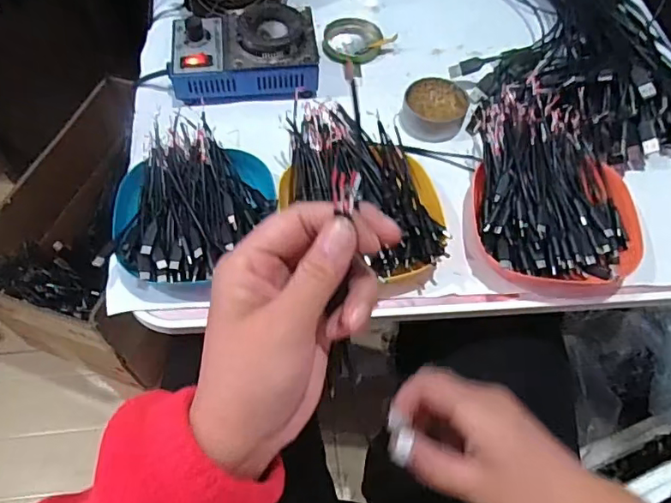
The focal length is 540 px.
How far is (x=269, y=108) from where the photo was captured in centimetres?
53.9

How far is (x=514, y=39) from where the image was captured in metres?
0.63

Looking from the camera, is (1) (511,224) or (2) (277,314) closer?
(2) (277,314)

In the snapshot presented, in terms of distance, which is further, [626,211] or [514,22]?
[514,22]

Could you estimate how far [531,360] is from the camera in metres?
0.52

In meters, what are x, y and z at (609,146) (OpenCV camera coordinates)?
(0.257, -0.098, 0.528)

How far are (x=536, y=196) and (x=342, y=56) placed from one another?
0.27 meters

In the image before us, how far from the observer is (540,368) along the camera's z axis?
1.729 feet

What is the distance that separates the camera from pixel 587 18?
59.8cm

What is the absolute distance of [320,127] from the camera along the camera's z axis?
49.0 centimetres

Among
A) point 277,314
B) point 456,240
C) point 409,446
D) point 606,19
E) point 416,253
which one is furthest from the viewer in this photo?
point 606,19

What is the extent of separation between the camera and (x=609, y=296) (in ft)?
1.53

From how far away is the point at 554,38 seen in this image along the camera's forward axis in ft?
2.02

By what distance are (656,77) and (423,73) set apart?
0.728 feet

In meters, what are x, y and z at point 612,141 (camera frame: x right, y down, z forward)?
(0.259, -0.103, 0.528)

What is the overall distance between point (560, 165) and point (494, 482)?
11.12 inches

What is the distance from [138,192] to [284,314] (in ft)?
0.95

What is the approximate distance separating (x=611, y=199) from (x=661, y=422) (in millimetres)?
428

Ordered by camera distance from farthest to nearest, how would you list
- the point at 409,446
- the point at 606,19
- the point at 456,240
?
the point at 606,19 > the point at 456,240 > the point at 409,446

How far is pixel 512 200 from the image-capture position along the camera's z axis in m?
0.46

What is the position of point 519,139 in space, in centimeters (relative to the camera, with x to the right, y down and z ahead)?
(16.1, -9.8, 48.9)

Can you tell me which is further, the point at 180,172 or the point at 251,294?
the point at 180,172

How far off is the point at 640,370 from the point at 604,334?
0.07 metres
